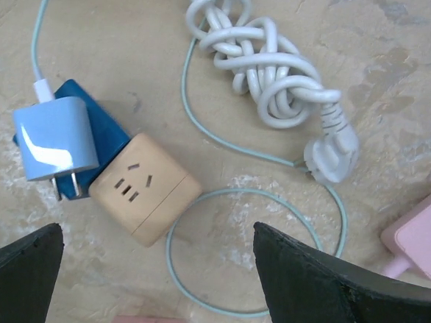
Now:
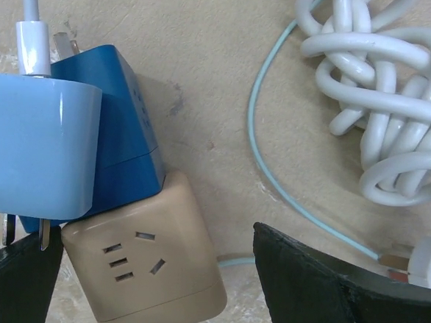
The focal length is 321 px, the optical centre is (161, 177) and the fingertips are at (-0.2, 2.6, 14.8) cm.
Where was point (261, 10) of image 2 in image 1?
[173, 35]
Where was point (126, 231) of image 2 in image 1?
[122, 169]
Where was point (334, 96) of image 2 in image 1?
[224, 67]
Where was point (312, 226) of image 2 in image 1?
[249, 159]
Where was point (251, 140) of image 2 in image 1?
[188, 113]
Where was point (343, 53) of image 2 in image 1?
[220, 43]
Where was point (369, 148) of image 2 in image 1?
[253, 90]
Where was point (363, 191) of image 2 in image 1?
[264, 120]
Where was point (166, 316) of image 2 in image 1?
[163, 216]
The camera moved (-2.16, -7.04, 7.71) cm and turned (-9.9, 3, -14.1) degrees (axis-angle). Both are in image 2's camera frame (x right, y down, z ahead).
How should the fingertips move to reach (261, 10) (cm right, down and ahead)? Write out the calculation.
Match in image 1: (173, 35)
Lens distortion: small
Corrected for the turn = (173, 35) rotated by (9.9, -3, 14.1) degrees = (201, -30)
Parallax in x = 201 - 261 = -60 px
Pixels from centre = 201 - 161 = 40 px
Depth = (focal length × move right - pixels from centre × move ahead) / parallax = (321 × (-2.16) - 40 × 7.71) / (-60) = (-693.36 - 308.4) / (-60) = -1001.76 / (-60) = 16.7 cm
Right of the camera = (x - centre x) × depth / focal length = (261 - 161) × 16.7 / 321 = 5.2 cm
Down from the camera = (y - centre y) × depth / focal length = (10 - 177) × 16.7 / 321 = -8.7 cm
From the fingertips = (right, down, depth) - fingertips = (5.2, -8.7, 16.7) - (-0.2, 2.6, 14.8) = (5.4, -11.3, 1.9) cm
Is that point where the fingertips would close? no
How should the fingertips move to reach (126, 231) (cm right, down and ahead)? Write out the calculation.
Match in image 1: (122, 169)
Lens distortion: small
Corrected for the turn = (122, 169) rotated by (9.9, -3, 14.1) degrees = (114, 101)
Parallax in y = 101 - 231 = -130 px
Pixels from centre = 101 - 177 = -76 px
Depth = (focal length × move down - pixels from centre × move ahead) / parallax = (321 × (-7.04) - (-76) × 7.71) / (-130) = (-2259.84 - (-585.96)) / (-130) = -1673.88 / (-130) = 12.9 cm
Right of the camera = (x - centre x) × depth / focal length = (126 - 161) × 12.9 / 321 = -1.4 cm
Down from the camera = (y - centre y) × depth / focal length = (231 - 177) × 12.9 / 321 = 2.2 cm
From the fingertips = (right, down, depth) - fingertips = (-1.4, 2.2, 12.9) - (-0.2, 2.6, 14.8) = (-1.2, -0.4, -1.9) cm
Is that point where the fingertips would close? maybe
